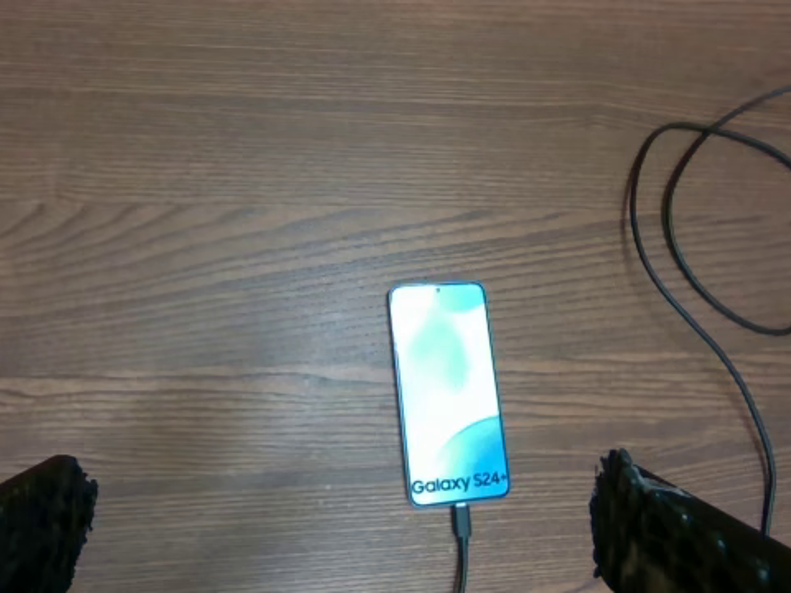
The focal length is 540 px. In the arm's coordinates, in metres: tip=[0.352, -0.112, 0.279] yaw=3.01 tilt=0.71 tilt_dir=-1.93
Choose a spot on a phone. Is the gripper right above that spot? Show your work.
Phone: at (455, 455)
Spot straight below the gripper: (270, 438)
Error right in the image ≈ 0.131 m
Error up in the image ≈ -0.011 m
Image right, in the arm's axes = (cos(yaw), sin(yaw)) = (cos(3.01), sin(3.01)) = (-0.991, 0.131)
Image up, in the arm's axes = (-sin(yaw), cos(yaw)) = (-0.131, -0.991)
Move = error right × image right + error up × image up = 0.131 × (-0.991, 0.131) + (-0.011) × (-0.131, -0.991) = (-0.128, 0.028) m
Target = tip + move = (0.352, -0.112) + (-0.128, 0.028) = (0.224, -0.084) m
Distance to move = √((-0.128)² + 0.028²) = 0.131 m
Lined up (within 0.02 m)? 0.131 ≥ 0.02, so no
